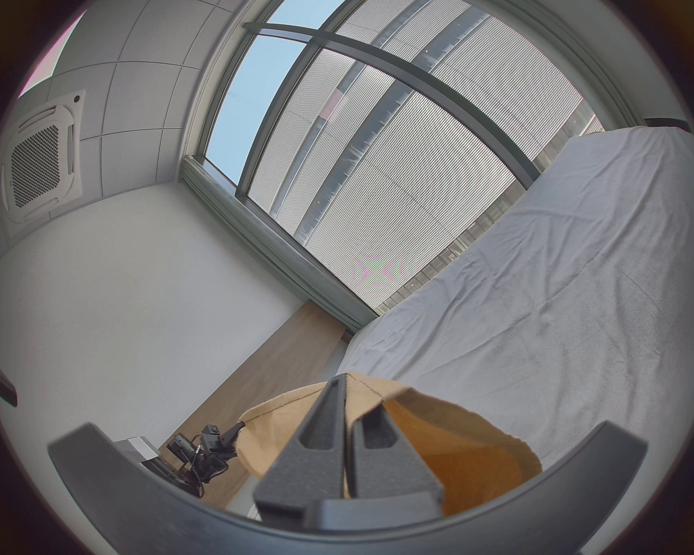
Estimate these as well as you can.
Straight-line distance, the surface at column 384, row 270 to the surface at column 335, row 168: 0.79 metres.
Of the surface at column 235, row 177 and the surface at column 393, row 258, the one nearer the lens is the surface at column 393, row 258.
Comparing how far the surface at column 384, row 270 and the surface at column 504, row 215 are from the camera, the farther is the surface at column 384, row 270.
In camera coordinates, the surface at column 415, row 254 has a depth of 1.18 metres.
The range from the camera to the surface at column 300, row 253 is 1.48 metres.
The surface at column 335, row 168 sits 1.16 metres from the camera.
